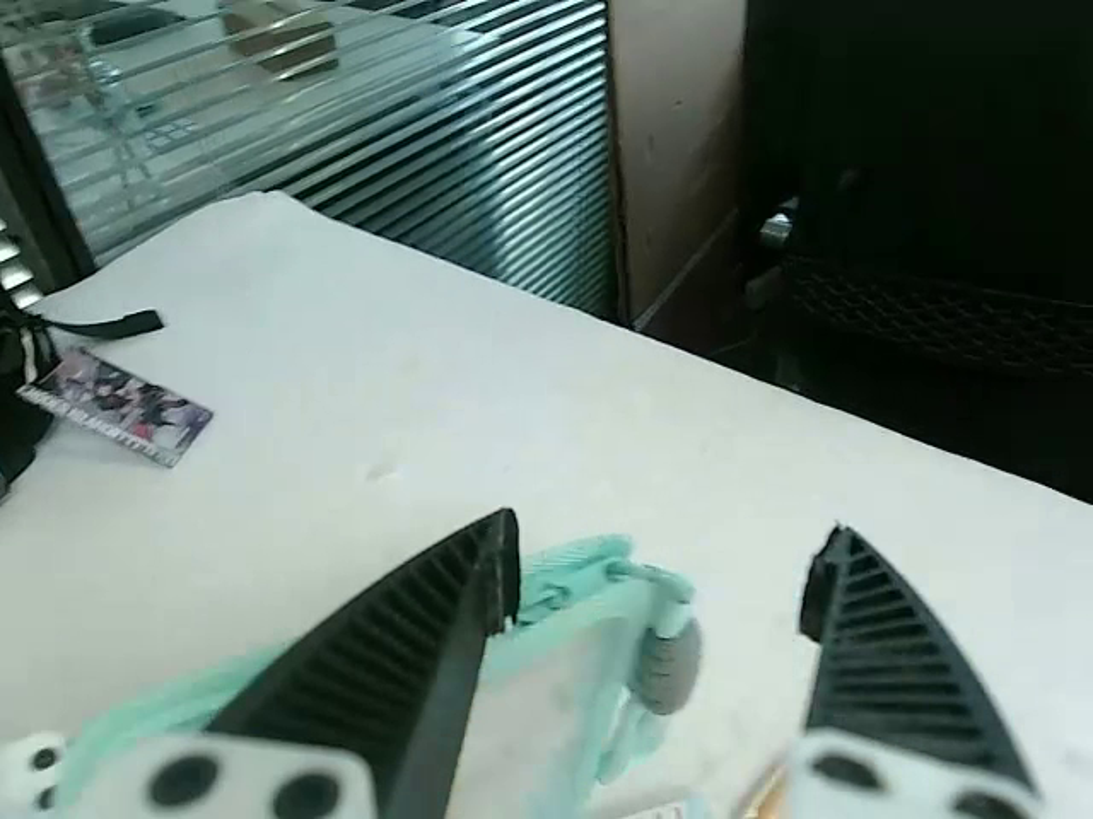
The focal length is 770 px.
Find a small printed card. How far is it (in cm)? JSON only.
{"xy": [120, 412], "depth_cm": 48.3}
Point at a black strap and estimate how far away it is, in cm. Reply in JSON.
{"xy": [94, 326], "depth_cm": 55.8}
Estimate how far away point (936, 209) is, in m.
0.70
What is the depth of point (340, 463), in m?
0.47
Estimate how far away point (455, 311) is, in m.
0.58
